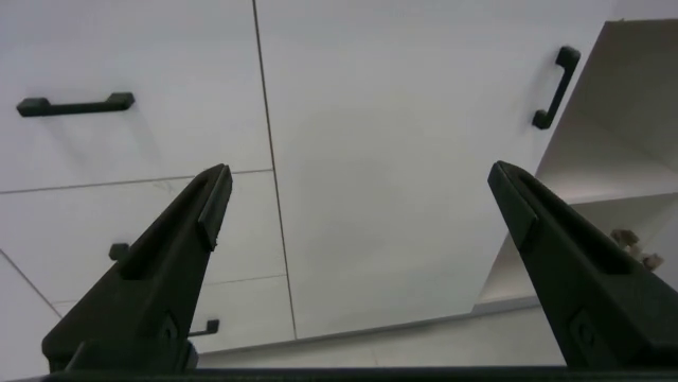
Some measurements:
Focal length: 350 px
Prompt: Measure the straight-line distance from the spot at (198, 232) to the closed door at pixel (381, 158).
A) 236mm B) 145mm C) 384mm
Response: C)

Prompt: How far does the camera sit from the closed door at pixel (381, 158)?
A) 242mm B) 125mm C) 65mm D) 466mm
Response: D)

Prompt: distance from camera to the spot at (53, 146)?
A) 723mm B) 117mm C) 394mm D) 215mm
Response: C)

